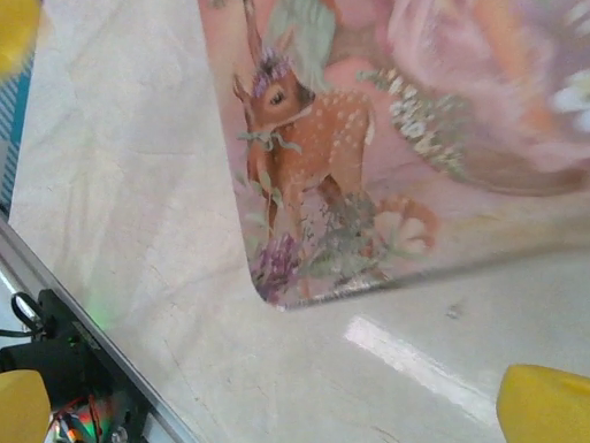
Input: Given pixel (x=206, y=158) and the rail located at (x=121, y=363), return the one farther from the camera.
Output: The rail located at (x=121, y=363).
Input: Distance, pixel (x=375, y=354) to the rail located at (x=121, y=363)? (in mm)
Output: Roughly 238 mm.
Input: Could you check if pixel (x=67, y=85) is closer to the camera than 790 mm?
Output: Yes.
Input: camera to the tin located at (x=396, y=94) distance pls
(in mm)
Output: Roughly 125 mm.
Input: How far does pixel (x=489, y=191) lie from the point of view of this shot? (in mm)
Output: Roughly 110 mm.
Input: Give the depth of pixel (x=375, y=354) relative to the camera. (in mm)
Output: Roughly 222 mm.
